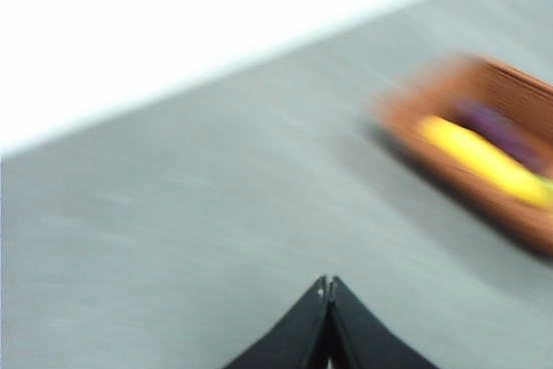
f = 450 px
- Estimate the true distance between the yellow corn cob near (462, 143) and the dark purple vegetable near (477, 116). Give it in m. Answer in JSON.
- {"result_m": 0.052}
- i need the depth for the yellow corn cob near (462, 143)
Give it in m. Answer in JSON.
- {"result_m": 0.496}
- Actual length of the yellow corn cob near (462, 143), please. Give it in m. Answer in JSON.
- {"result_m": 0.176}
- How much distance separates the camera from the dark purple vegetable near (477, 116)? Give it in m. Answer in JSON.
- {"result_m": 0.525}
